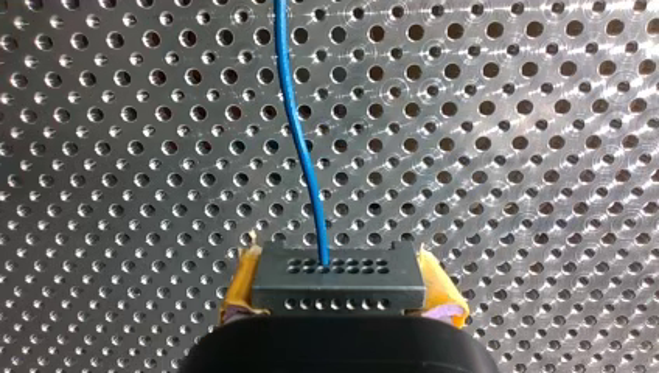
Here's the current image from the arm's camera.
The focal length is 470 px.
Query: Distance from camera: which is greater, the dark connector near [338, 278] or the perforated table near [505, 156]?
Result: perforated table
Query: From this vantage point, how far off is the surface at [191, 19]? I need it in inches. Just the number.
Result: 9.7
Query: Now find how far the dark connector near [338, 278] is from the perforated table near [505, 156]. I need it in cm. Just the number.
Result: 19.1
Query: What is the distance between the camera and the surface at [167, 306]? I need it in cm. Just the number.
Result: 31.9
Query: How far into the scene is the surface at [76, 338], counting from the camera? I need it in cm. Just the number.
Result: 33.3
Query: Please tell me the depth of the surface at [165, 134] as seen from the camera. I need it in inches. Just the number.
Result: 10.7
